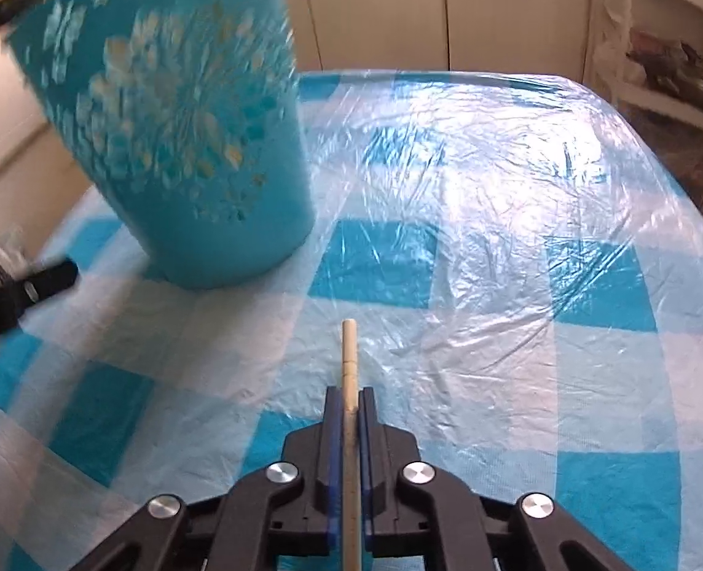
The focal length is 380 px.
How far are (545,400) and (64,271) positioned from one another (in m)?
0.22

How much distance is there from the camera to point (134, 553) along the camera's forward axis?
50 mm

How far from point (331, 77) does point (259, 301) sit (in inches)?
11.22

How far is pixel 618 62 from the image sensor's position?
20.54 inches

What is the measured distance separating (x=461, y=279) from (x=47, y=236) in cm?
127.1

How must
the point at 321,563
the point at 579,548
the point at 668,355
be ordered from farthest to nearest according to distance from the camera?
the point at 668,355 > the point at 321,563 > the point at 579,548

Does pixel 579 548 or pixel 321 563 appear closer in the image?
pixel 579 548

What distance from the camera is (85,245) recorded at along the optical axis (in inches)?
9.29

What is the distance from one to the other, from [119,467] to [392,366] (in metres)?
0.12

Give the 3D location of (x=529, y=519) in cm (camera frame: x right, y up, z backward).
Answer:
(3.5, -4.6, -5.8)

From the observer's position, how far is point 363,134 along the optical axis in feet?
0.87

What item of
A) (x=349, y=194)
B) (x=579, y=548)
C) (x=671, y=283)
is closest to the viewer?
(x=579, y=548)

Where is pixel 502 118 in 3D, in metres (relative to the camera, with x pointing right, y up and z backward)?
(0.119, 0.134, -0.262)

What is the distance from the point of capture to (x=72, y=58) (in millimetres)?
78

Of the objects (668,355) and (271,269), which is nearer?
(668,355)

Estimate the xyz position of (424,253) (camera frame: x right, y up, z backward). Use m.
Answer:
(0.035, 0.015, -0.180)

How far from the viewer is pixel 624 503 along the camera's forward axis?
0.09 metres

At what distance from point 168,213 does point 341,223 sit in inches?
3.71

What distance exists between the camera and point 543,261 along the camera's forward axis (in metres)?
0.17

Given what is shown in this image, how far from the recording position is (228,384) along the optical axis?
0.15 metres

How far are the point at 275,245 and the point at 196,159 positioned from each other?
0.06 meters

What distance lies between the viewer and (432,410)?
0.13m

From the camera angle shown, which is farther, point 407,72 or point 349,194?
point 407,72
